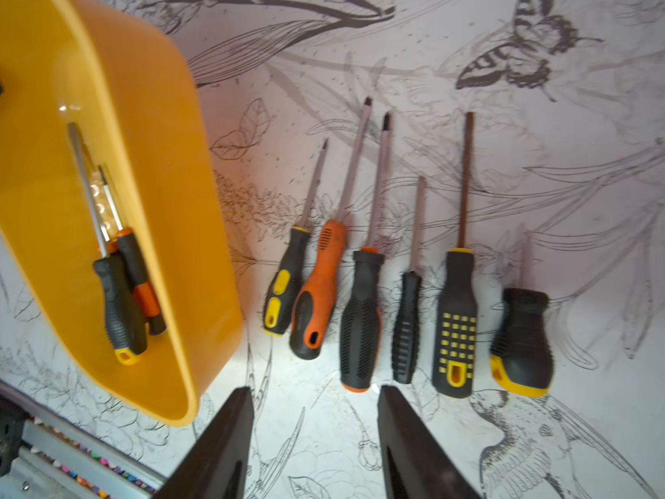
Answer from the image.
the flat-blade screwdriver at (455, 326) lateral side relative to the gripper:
Right.
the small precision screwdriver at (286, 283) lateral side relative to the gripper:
Left.
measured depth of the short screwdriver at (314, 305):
207 mm.
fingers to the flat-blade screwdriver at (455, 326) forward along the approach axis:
83 mm.
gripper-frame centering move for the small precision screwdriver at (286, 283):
Left by 24 mm, down by 37 mm.
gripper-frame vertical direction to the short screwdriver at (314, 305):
Down.
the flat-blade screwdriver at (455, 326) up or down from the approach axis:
Down.
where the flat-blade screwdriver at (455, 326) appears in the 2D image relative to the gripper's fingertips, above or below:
Above.
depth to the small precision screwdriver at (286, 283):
223 mm.
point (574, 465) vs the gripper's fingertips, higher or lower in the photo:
Lower.
